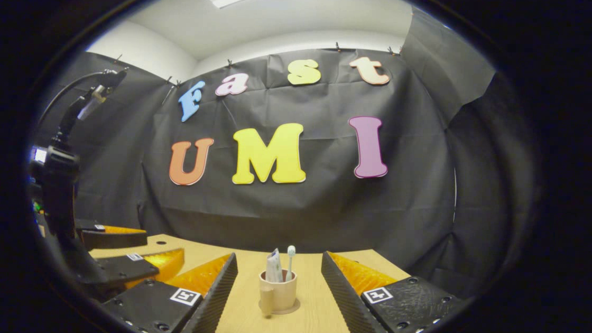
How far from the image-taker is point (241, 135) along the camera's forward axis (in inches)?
34.10

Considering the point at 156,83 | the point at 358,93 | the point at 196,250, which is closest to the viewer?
the point at 196,250

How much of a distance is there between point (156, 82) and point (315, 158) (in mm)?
1643

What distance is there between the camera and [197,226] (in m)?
0.733

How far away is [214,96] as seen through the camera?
39.77 inches

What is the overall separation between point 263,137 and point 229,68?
88.3 cm

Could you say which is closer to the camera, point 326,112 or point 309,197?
point 309,197

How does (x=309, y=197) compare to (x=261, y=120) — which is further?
(x=261, y=120)

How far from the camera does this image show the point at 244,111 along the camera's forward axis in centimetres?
91.0

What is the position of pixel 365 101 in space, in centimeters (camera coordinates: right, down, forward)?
(36.4, -38.6, 77.0)

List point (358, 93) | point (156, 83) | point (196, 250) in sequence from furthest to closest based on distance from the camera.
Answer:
point (156, 83) > point (358, 93) > point (196, 250)

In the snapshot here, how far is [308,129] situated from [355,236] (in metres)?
0.597

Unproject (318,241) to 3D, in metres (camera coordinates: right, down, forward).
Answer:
(0.108, 0.371, 0.683)

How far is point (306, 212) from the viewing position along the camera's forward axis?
70.7 centimetres

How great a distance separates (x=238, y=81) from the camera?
1.021 m

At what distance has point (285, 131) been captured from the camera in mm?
830

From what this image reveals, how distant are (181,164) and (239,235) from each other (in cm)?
60.9

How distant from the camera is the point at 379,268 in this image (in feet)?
1.403

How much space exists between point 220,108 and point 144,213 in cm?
101.7

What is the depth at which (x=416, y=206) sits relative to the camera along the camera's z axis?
0.580 metres

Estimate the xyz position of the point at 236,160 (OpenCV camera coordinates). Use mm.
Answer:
(-302, -35, 828)

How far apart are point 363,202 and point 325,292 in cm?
44.4

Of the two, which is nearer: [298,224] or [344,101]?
[298,224]
